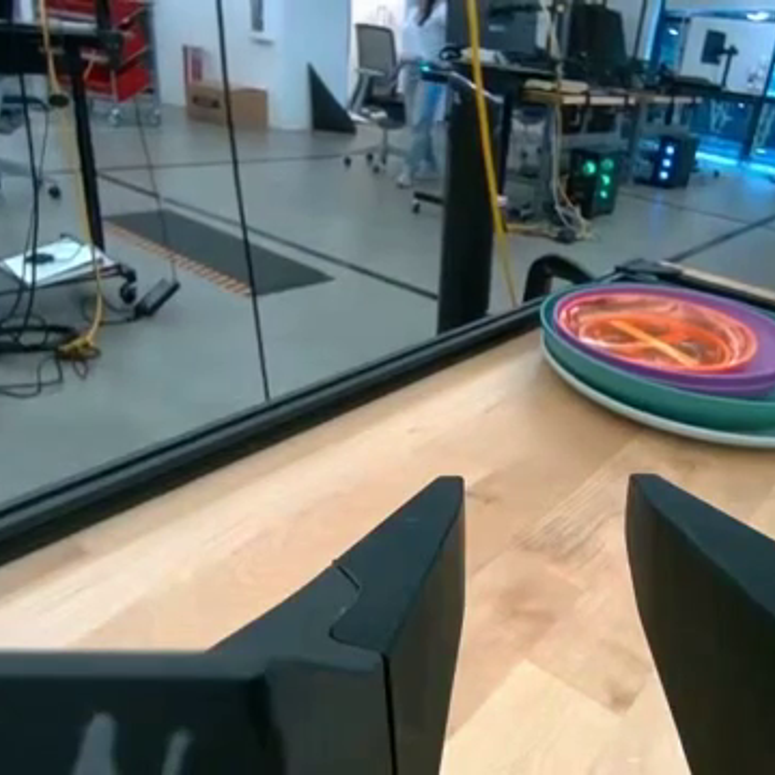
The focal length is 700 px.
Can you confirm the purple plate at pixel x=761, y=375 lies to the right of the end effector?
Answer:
Yes
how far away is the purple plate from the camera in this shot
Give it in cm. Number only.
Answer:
49.8
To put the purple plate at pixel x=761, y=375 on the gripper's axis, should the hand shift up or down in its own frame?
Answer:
down
